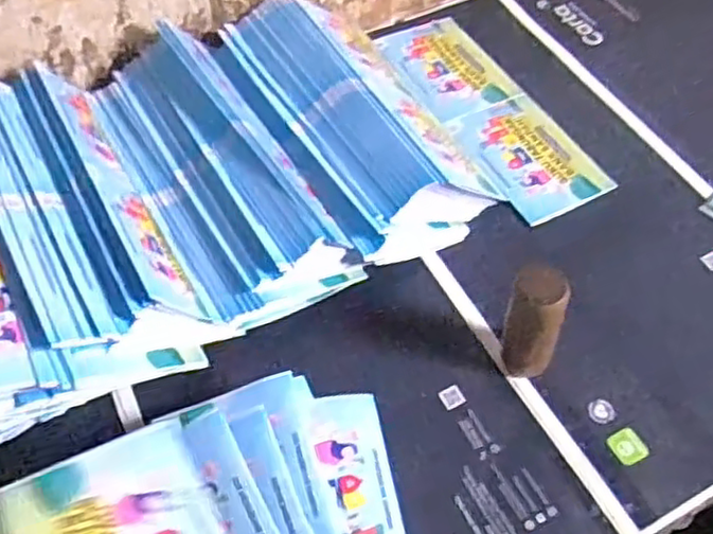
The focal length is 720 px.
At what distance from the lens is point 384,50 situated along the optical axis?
825mm

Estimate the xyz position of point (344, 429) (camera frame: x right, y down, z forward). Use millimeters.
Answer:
(-8, 122, 547)

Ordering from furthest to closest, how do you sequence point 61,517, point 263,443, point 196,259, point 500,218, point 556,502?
point 500,218 > point 196,259 > point 556,502 > point 263,443 > point 61,517

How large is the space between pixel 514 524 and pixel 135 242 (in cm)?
35.3

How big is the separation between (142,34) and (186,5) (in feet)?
0.176

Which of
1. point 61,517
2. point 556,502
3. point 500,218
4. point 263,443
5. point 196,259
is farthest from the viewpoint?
point 500,218

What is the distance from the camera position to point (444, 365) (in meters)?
0.590

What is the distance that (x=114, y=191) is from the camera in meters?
0.613

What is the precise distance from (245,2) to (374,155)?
0.839ft

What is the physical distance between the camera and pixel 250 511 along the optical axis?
0.451m

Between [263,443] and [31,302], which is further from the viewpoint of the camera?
[31,302]

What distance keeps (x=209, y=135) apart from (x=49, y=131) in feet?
0.443

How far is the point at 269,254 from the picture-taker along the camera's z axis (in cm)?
58.7

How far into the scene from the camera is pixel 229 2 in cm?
75.9

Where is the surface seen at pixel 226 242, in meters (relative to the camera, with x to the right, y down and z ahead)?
(-0.109, -0.021, 0.613)

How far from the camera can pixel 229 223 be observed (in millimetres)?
619

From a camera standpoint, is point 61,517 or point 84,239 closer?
point 61,517

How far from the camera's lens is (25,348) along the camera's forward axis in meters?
0.511

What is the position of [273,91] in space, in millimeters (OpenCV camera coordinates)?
(-80, -171, 703)

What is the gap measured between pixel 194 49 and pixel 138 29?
65mm

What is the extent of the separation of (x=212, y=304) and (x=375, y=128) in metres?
0.217

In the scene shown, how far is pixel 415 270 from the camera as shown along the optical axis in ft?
2.135

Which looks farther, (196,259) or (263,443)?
(196,259)
